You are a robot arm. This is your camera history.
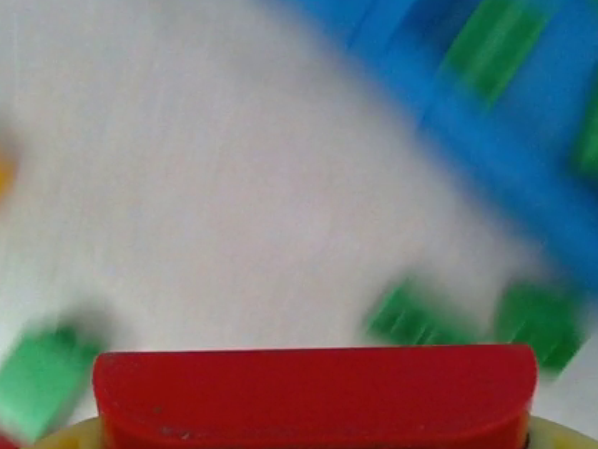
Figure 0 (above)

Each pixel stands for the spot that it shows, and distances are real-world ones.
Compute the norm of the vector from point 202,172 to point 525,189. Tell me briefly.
Estimated: 14.8 cm.
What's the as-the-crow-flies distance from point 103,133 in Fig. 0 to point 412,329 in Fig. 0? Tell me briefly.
17.5 cm
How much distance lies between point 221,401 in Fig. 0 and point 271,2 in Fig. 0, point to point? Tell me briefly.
25.3 cm
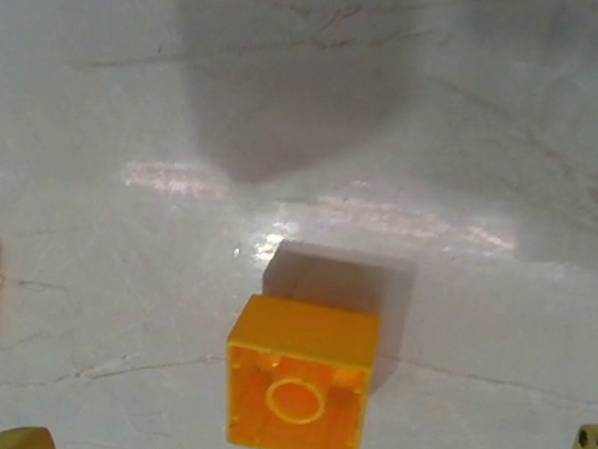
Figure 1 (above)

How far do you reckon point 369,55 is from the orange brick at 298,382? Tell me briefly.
roughly 7.0 cm
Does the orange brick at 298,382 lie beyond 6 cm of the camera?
yes
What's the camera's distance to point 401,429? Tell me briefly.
About 14.9 cm.
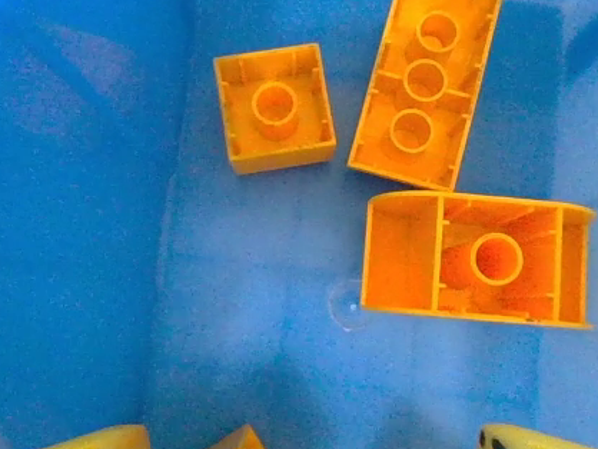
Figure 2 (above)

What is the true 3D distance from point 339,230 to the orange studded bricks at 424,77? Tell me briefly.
approx 5.4 cm
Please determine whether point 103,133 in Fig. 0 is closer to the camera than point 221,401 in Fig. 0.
no
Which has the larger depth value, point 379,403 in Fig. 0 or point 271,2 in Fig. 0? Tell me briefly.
Point 271,2 in Fig. 0 is deeper.
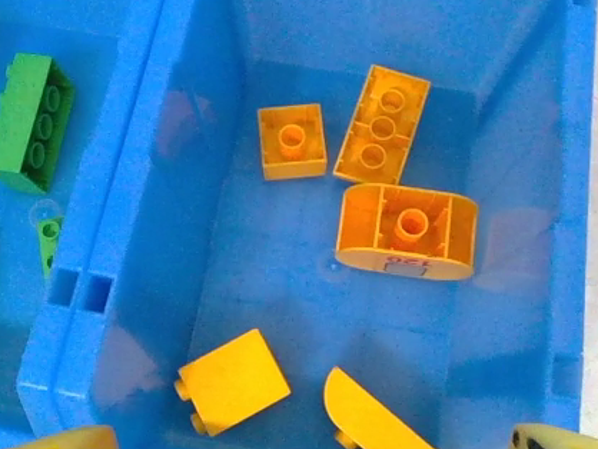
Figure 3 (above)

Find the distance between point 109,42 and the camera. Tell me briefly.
It's roughly 31.8 cm from the lens.
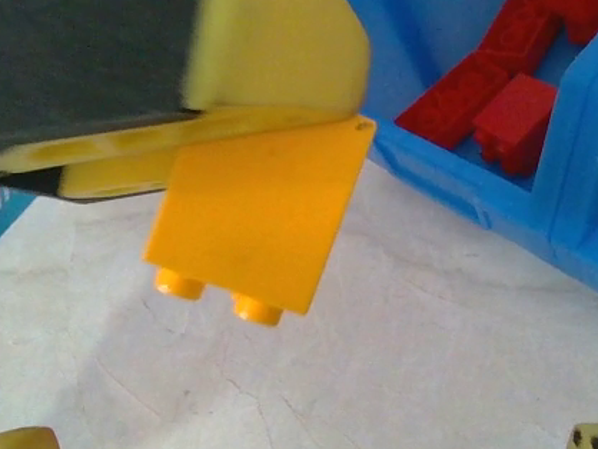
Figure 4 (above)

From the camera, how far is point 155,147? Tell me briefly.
Roughly 9.3 cm from the viewpoint.
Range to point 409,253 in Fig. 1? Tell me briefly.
Maybe 12.6 cm.
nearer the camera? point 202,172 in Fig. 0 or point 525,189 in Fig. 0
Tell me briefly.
Point 525,189 in Fig. 0 is the nearer one.
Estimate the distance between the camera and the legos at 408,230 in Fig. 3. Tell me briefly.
It's roughly 25.6 cm from the lens.
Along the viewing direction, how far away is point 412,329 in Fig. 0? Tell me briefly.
Around 25.3 cm.
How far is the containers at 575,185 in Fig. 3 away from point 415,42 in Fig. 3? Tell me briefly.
~13.0 cm
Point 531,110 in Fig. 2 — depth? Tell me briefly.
Roughly 18.9 cm.
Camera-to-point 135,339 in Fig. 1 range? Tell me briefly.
About 15.7 cm from the camera.
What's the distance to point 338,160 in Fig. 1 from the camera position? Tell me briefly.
12.0 cm from the camera.
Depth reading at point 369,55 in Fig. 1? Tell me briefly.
The camera is 11.0 cm from point 369,55 in Fig. 1.
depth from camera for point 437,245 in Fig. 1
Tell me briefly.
The depth is 12.4 cm.
